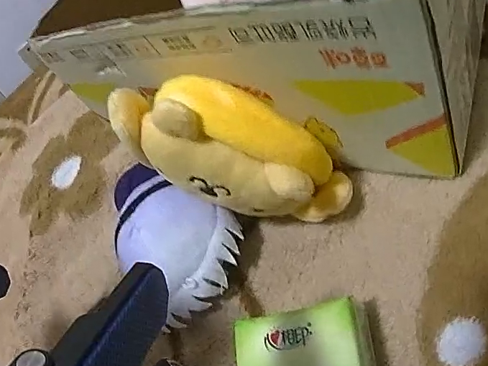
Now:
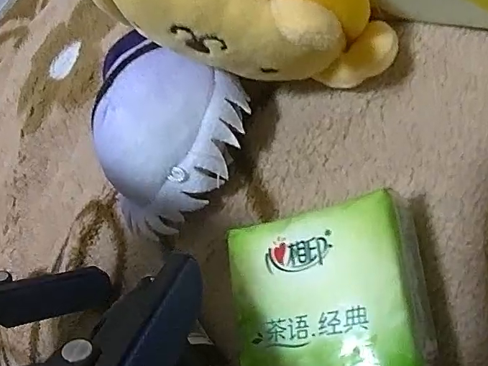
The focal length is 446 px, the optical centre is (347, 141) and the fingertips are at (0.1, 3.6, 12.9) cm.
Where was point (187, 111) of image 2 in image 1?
[198, 236]
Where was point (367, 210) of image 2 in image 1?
[335, 309]
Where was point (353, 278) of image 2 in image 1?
[326, 353]
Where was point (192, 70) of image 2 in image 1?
[200, 206]
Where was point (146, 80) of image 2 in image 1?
[164, 211]
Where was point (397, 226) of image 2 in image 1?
[355, 320]
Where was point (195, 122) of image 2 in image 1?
[203, 245]
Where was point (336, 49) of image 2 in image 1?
[308, 197]
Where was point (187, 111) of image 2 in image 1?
[197, 236]
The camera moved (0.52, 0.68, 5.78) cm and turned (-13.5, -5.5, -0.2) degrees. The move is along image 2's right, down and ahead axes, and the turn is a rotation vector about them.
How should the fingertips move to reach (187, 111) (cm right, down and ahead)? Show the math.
Same point in image 1: (198, 236)
Lens distortion: significant, but it mostly cancels in the depth
Corrected for the turn = (198, 236) rotated by (13.5, 5.5, 0.2) degrees = (247, 128)
Parallax in x = 247 - 187 = 60 px
Pixels from centre = 247 - 347 = -100 px
Depth = (focal length * move right - pixels from centre * move ahead) / parallax = (446 * 0.52 - (-100) * 5.78) / 60 = (231.92 - (-578)) / 60 = 809.92 / 60 = 13.5 cm
Right of the camera: about -5.1 cm
Down from the camera: about -1.0 cm
Offset = (right, down, depth) - fingertips = (-5.1, -1.0, 13.5) - (0.1, 3.6, 12.9) = (-5.2, -4.6, 0.6) cm
Between the fingers? no
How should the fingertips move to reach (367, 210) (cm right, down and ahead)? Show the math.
Same point in image 1: (335, 309)
Lens distortion: too large to triangulate
Depth by eye: about 11.3 cm
Right of the camera = (x - centre x) * depth / focal length = (367 - 347) * 11.3 / 446 = 0.5 cm
Down from the camera = (y - centre y) * depth / focal length = (210 - 141) * 11.3 / 446 = 1.7 cm
Offset = (right, down, depth) - fingertips = (0.5, 1.7, 11.3) - (0.1, 3.6, 12.9) = (0.4, -1.9, -1.6) cm
Between the fingers? no
